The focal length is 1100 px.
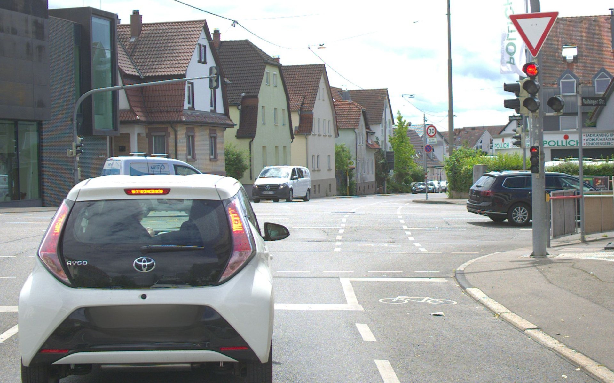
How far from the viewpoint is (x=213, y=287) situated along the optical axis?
6706mm

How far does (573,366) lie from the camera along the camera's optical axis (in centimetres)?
887

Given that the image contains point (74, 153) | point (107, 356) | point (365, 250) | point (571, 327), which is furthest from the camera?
point (74, 153)

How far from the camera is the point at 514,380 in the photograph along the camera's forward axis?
8.26m

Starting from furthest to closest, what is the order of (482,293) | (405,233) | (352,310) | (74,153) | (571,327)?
(74,153), (405,233), (482,293), (352,310), (571,327)

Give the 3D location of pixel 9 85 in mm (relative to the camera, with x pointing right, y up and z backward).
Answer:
(-12235, 4191, -45324)

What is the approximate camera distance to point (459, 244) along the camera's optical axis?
23.2 metres

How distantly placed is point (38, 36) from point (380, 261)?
3289 cm

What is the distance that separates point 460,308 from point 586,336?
2565 mm

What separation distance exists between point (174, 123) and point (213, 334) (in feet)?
190

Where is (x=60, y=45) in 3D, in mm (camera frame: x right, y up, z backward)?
(-11280, 6563, -50655)

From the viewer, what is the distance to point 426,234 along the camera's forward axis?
2662 centimetres

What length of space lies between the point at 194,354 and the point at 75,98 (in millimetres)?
46607

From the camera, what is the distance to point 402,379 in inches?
321

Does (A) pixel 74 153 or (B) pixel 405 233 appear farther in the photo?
(A) pixel 74 153

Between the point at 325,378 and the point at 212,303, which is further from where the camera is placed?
the point at 325,378

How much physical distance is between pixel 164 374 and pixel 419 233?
1991 centimetres

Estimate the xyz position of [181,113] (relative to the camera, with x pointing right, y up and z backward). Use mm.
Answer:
(-7166, 4294, -63685)

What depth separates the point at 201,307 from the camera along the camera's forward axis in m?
6.67

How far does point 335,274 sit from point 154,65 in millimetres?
50789

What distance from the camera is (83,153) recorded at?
49313mm

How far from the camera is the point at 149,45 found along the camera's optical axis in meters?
67.0

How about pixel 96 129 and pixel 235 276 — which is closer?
pixel 235 276
